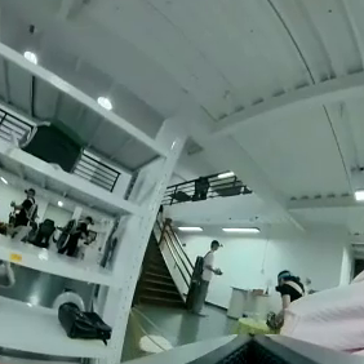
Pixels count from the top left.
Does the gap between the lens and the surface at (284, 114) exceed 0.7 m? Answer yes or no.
yes
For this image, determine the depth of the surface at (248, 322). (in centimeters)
167.3 cm from the camera.
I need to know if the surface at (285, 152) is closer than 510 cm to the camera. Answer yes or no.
yes
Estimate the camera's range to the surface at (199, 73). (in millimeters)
It's about 1873 mm away.
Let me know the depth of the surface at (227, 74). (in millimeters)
Looks like 1758 mm.
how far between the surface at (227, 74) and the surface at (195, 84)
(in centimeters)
approx 36.5 cm
